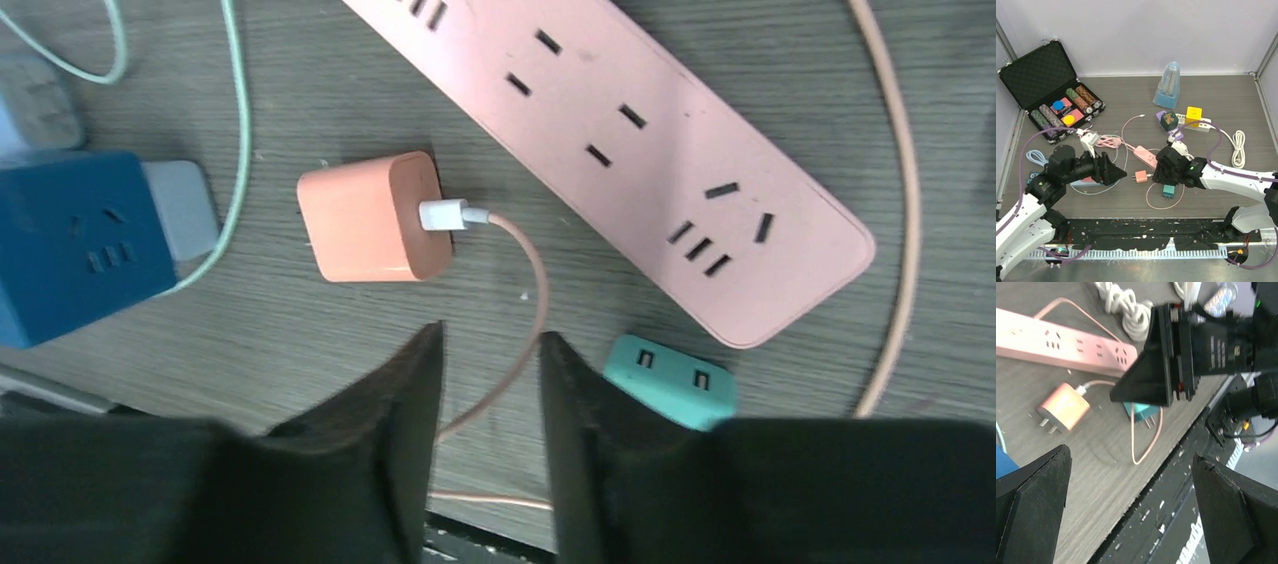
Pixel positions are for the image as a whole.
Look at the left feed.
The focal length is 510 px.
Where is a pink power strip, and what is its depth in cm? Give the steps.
Pixel: (634, 152)
Endpoints: (553, 191), (673, 58)
Apparent size = sqrt((673 - 553)^2 + (191 - 58)^2) = 179 px
Actual size: about 4.3 cm
Distance = focal length * actual size / apparent size = 510 * 4.3 / 179 = 12.3 cm
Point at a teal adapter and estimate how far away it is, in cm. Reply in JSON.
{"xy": [672, 382], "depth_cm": 15.2}
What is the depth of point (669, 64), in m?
0.117
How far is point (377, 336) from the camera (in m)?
0.225
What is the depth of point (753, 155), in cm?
11.8
